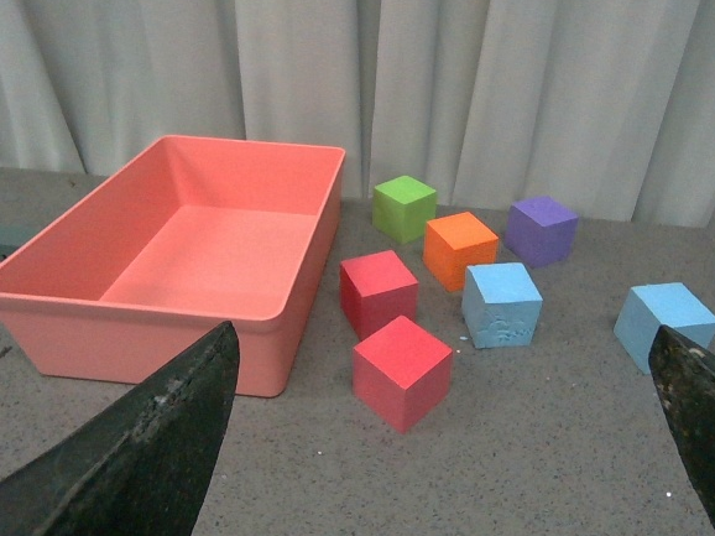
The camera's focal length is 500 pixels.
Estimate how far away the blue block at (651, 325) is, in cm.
46.1
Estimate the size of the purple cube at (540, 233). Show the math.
Real span ≈ 9.3 cm
Opposite edges: (535, 266), (546, 196)
Span in the image = √((546 − 535)² + (266 − 196)²) = 71 px
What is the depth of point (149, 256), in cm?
58.3
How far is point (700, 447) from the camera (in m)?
0.08
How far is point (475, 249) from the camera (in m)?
0.55
